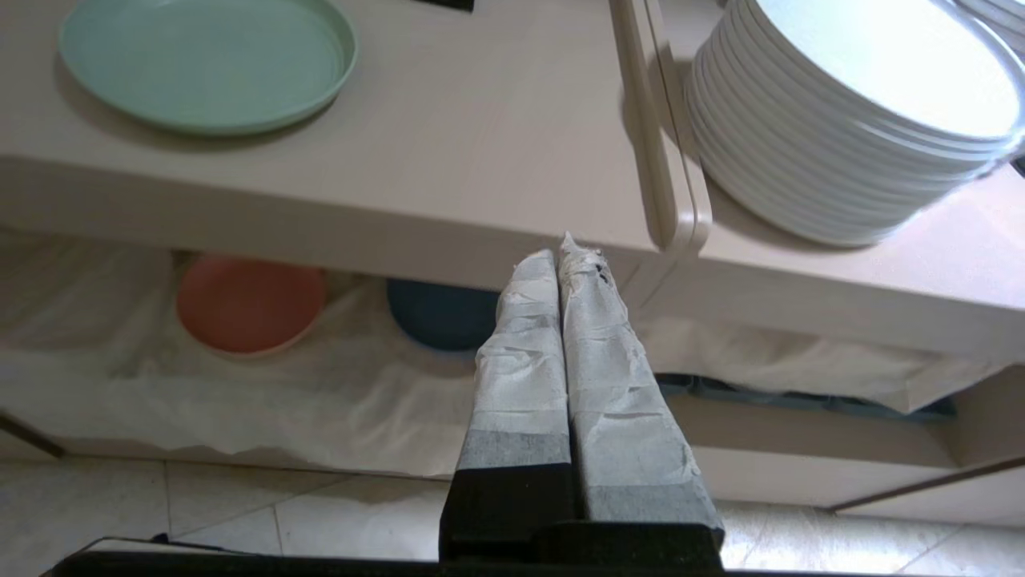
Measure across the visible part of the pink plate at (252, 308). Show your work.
Physical size ≈ 18.9 cm
Edge pixels: (177, 299), (317, 316)
Size in the image = √((317 - 177)² + (316 - 299)²) = 141 px
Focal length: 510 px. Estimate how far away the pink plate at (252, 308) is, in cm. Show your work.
Depth = focal length · physical size / size in the image = 510 · 18.9 / 141 = 68.4 cm
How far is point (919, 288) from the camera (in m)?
0.431
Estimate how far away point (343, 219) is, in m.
0.360
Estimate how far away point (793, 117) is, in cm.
35.3
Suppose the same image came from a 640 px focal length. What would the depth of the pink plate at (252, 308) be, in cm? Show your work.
Depth = focal length · physical size / size in the image = 640 · 18.9 / 141 = 85.8 cm
